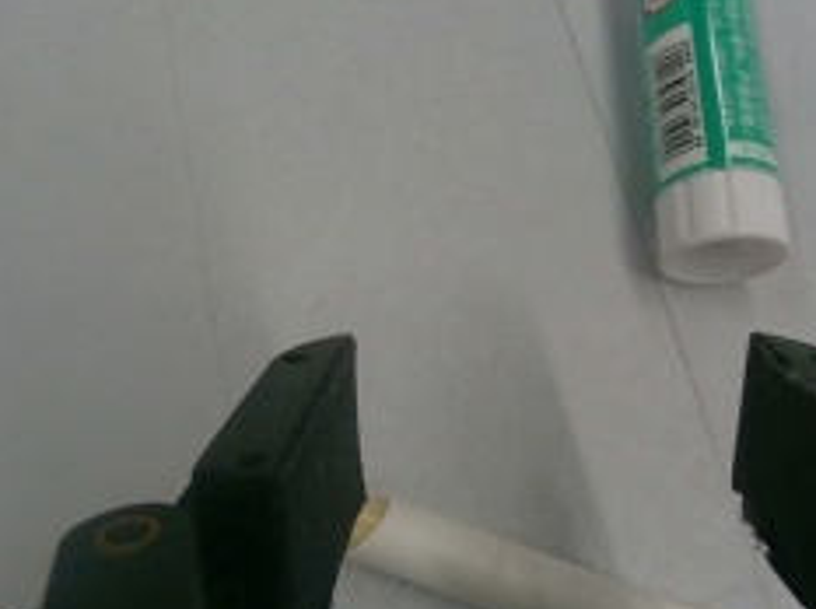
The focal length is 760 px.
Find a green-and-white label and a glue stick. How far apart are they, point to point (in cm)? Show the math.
Green-and-white label: at (698, 26), depth ≈ 15.6 cm
Glue stick: at (716, 190), depth ≈ 14.5 cm
Gap in the image plane ≈ 3.6 cm
Depth gap = 15.6 − 14.5 = 1.1 cm
Distance = √(gap in the image plane² + depth gap²) = √(3.6² + 1.1²) = 3.8 cm
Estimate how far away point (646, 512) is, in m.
0.150
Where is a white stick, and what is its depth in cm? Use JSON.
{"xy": [436, 551], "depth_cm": 13.3}
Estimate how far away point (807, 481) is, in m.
0.084
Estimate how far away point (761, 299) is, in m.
0.167
